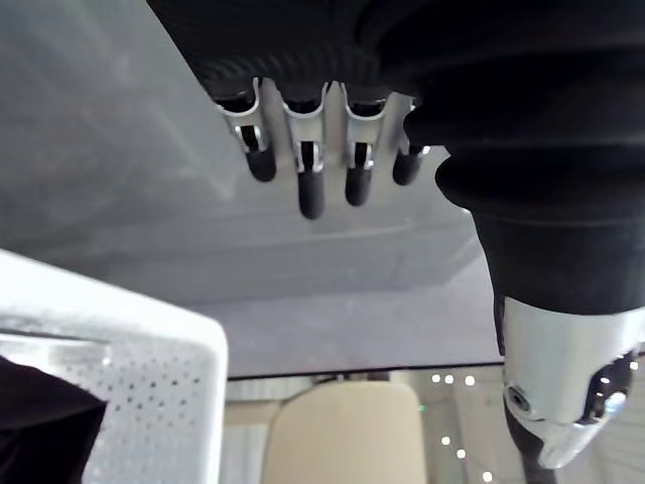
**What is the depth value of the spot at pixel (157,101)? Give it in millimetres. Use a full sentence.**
In camera coordinates, the spot at pixel (157,101) has a depth of 131 millimeters.

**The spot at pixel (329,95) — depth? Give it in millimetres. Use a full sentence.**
In this image, the depth of the spot at pixel (329,95) is roughly 122 millimeters.

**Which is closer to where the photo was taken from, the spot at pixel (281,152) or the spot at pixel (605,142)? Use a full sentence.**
The nearer to the camera, of the spot at pixel (281,152) and the spot at pixel (605,142), is the spot at pixel (605,142).

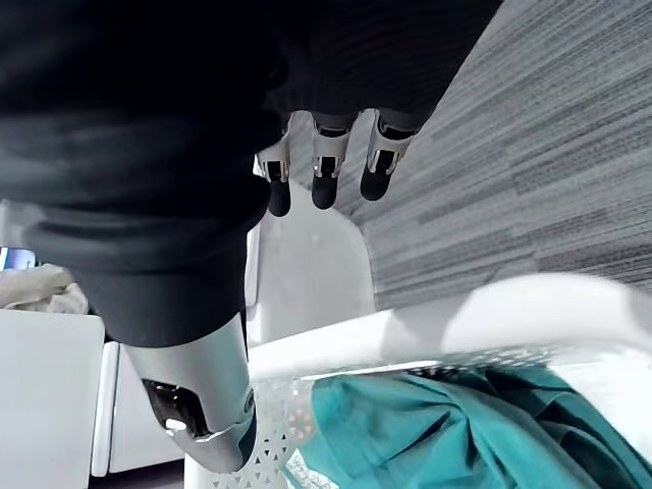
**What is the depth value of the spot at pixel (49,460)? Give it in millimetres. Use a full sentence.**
In camera coordinates, the spot at pixel (49,460) has a depth of 336 millimeters.

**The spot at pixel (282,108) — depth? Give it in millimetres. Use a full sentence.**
In this image, the depth of the spot at pixel (282,108) is roughly 64 millimeters.

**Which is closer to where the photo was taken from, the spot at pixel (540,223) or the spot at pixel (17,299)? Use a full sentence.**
The nearer to the camera, of the spot at pixel (540,223) and the spot at pixel (17,299), is the spot at pixel (540,223).

